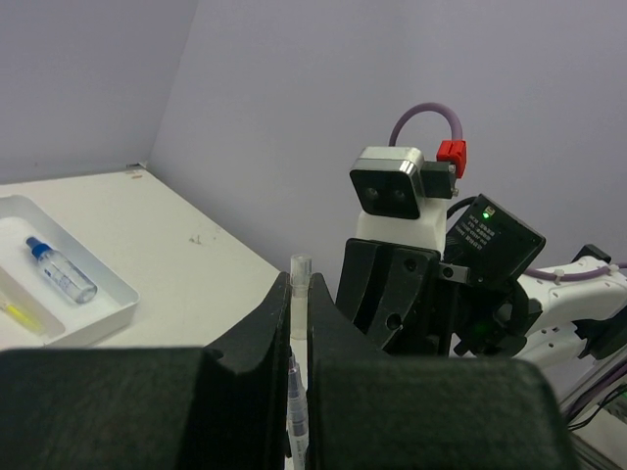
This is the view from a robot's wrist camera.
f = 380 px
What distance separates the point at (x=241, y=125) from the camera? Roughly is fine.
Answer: 83 centimetres
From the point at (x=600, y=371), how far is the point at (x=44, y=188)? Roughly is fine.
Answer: 101 centimetres
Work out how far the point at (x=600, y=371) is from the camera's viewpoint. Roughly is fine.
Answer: 63 centimetres
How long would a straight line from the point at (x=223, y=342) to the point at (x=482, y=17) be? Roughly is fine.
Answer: 71 centimetres
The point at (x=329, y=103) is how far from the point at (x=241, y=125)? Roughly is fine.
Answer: 21 centimetres
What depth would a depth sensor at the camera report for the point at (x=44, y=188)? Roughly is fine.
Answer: 67 centimetres
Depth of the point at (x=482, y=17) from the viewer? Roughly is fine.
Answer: 61 centimetres
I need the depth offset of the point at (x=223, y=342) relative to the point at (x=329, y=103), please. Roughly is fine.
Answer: -66 centimetres
